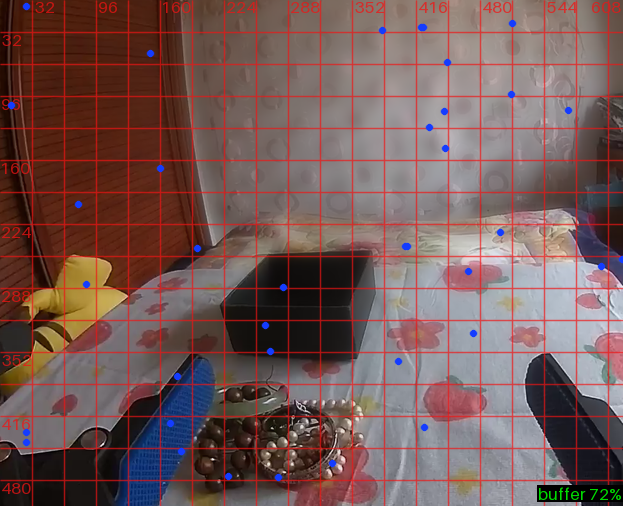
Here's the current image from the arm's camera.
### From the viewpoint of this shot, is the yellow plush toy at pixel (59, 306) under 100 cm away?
Yes.

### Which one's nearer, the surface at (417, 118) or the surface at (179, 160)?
surface at (179, 160)

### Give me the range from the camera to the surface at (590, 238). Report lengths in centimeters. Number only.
106

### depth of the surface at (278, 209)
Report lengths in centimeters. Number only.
241

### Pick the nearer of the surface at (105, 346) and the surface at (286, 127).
surface at (105, 346)

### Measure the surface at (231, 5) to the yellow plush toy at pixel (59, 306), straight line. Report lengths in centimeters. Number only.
210

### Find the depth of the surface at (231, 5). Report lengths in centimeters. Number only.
201

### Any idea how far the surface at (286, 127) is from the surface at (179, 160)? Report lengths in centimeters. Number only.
95

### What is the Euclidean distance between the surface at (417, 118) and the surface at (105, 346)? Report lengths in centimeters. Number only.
199

